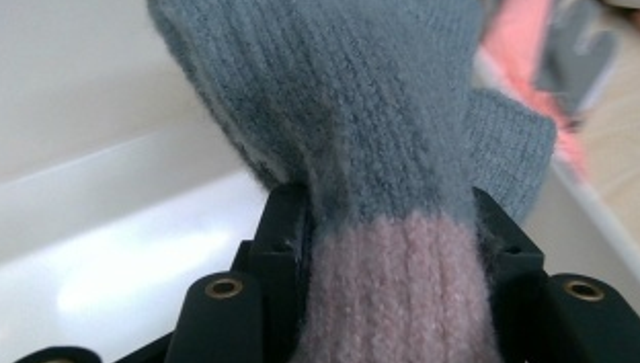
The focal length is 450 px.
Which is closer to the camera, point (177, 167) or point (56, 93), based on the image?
point (56, 93)

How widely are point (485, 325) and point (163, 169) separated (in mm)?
234

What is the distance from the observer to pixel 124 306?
0.233 metres

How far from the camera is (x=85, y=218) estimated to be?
25.0 centimetres

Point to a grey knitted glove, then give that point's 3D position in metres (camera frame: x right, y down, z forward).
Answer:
(353, 97), at (0.006, -0.015, 0.082)

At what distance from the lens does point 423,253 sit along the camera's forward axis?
71 mm

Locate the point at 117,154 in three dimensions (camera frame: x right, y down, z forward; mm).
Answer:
(-119, -16, 268)

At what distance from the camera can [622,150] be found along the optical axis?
0.328 m

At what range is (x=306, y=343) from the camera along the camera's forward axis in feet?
0.235

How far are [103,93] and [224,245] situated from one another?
0.103 m

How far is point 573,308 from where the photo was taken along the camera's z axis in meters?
0.063

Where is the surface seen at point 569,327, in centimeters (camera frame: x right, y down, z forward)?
(3.5, 2.0, 6.0)

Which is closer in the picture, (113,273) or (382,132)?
(382,132)

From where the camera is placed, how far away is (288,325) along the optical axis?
0.075 meters

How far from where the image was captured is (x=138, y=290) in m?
0.238

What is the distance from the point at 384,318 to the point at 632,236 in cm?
30.9

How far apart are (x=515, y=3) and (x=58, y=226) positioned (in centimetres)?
32.0

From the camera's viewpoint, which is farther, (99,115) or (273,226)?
(99,115)
